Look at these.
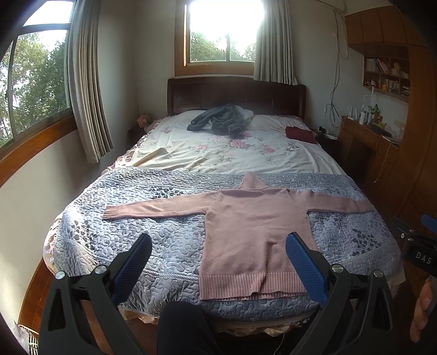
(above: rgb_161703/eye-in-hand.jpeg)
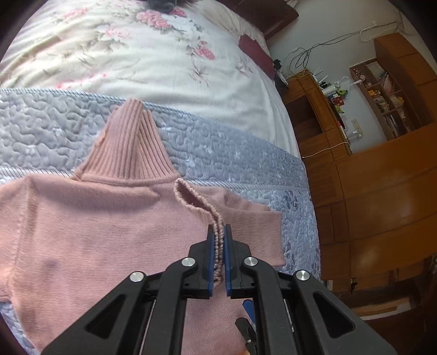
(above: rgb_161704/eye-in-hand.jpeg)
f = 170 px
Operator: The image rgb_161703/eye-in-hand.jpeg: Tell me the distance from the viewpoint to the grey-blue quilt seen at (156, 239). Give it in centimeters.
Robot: The grey-blue quilt seen at (156, 239) sits about 57.7cm away.
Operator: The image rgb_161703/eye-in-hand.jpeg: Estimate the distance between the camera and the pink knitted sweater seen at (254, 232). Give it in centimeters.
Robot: I'd say 62.3cm.
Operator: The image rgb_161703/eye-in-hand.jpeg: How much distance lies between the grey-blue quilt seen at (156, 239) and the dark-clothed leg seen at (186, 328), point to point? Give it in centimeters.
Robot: About 35.2cm.
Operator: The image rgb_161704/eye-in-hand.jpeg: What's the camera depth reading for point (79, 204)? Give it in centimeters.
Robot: 17.7cm or so.
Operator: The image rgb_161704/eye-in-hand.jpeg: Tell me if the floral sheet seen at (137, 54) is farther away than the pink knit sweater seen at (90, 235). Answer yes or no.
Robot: yes
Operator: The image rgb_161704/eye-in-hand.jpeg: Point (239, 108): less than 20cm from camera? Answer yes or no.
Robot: no
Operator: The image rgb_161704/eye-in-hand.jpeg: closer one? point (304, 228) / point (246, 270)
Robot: Point (246, 270), I think.
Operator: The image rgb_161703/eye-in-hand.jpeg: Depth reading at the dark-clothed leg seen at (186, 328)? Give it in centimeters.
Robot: The camera is 29.9cm from the dark-clothed leg seen at (186, 328).
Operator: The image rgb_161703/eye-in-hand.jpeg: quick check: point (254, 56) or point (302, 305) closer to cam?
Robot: Point (302, 305) is closest.
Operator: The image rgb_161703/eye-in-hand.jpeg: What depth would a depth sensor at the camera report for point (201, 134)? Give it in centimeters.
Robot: Approximately 150.3cm.
